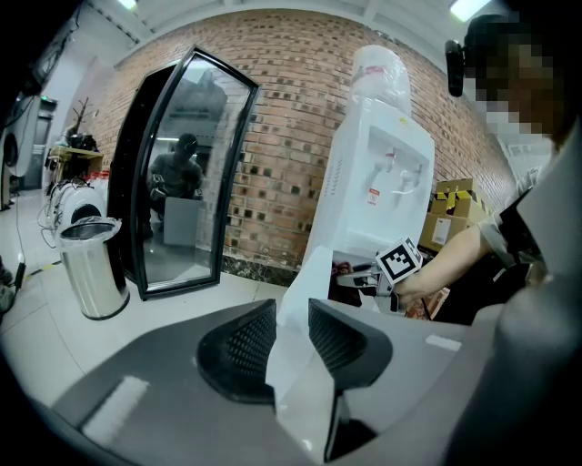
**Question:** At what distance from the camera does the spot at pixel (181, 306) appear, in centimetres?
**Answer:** About 43.7 centimetres.

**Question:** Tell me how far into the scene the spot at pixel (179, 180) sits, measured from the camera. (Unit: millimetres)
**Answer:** About 407 millimetres.

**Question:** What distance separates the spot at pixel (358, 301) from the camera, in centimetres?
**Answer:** About 30.3 centimetres.

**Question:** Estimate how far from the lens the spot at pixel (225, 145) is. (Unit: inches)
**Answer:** About 19.8 inches.

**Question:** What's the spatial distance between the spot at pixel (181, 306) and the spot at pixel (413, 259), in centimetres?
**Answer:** About 76.3 centimetres.

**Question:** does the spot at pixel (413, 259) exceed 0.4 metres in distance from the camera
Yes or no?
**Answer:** No.

